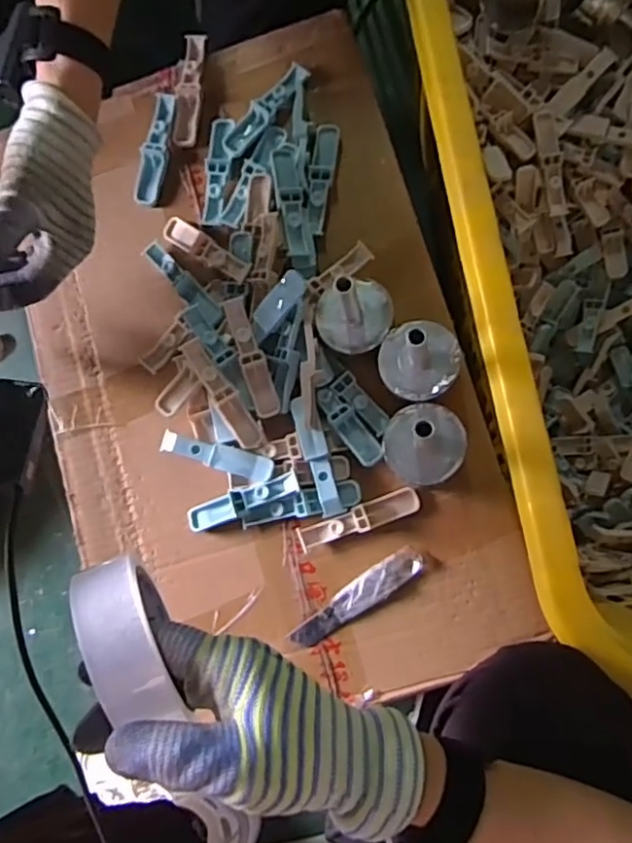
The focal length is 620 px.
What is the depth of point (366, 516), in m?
0.48
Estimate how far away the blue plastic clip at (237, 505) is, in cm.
49.4
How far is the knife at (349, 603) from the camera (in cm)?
47.9
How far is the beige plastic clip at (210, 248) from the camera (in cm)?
51.0
